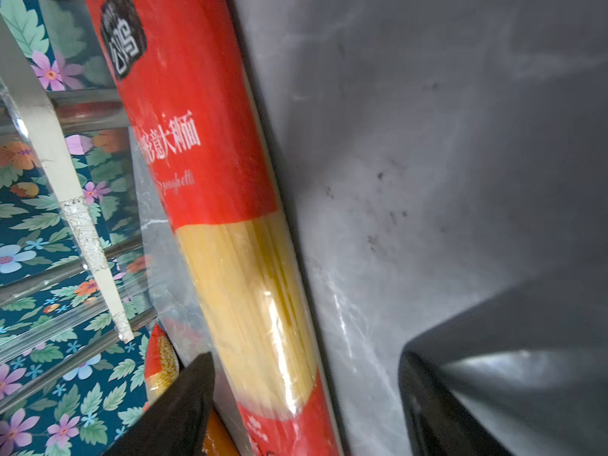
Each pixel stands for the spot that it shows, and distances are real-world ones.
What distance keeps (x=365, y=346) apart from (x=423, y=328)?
0.031 metres

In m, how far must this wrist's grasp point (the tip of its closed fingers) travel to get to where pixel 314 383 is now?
0.040

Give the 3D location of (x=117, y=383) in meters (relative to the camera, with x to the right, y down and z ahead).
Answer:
(-0.566, 0.444, 0.790)

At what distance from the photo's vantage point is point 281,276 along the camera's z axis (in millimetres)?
109

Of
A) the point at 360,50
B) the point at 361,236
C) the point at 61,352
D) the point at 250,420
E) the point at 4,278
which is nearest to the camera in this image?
the point at 360,50

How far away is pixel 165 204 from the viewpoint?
0.123m

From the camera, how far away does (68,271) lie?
0.503 metres

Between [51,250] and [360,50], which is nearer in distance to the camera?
[360,50]

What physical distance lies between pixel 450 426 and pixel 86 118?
0.768ft

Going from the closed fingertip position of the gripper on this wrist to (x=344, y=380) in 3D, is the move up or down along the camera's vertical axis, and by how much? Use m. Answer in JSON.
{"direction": "down", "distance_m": 0.025}

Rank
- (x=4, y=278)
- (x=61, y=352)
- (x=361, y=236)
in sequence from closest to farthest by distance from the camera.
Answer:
(x=361, y=236) → (x=4, y=278) → (x=61, y=352)

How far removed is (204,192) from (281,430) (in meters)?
0.119

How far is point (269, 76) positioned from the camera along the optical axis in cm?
9.2

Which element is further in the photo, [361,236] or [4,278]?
[4,278]

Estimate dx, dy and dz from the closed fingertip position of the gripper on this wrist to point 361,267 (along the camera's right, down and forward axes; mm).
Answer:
(22, -34, 0)

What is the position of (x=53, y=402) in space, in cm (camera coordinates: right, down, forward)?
(-69.0, 44.8, 71.9)

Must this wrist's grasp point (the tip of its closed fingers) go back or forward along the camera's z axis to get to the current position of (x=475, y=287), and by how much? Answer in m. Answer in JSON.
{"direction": "back", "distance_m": 0.026}

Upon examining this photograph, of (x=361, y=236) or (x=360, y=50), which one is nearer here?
(x=360, y=50)

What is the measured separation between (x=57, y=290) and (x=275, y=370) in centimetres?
87.6

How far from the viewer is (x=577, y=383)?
0.062 m

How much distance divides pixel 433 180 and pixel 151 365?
0.619 meters

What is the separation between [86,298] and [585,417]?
3.549 ft

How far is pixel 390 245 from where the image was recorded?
8.3 cm

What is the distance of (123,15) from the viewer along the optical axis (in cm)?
8.8

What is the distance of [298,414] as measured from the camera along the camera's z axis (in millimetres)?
127

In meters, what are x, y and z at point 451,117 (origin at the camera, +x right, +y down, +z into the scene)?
(0.035, -0.024, 0.059)

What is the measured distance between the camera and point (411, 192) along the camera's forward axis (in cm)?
7.2
